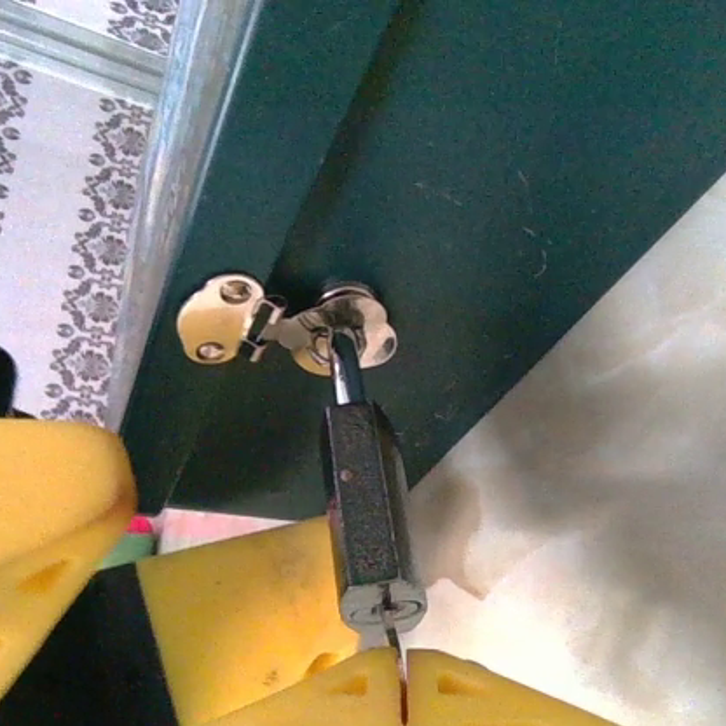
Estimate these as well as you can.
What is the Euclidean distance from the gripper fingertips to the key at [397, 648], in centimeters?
0.7 centimeters.
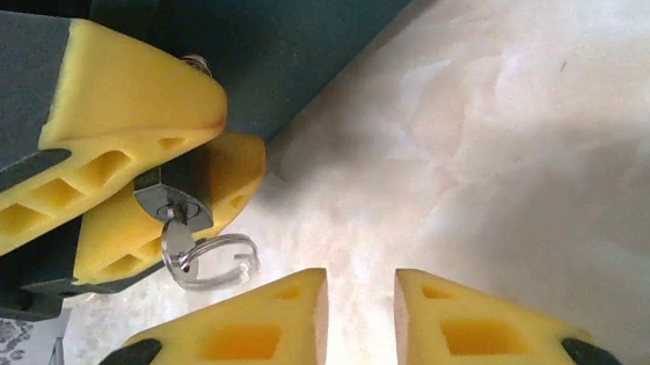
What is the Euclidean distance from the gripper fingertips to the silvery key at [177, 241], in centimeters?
6.1 centimeters.
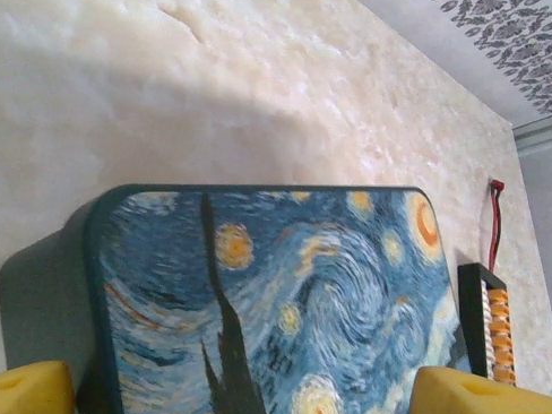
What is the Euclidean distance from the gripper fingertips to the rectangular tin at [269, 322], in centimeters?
2.8 centimeters.
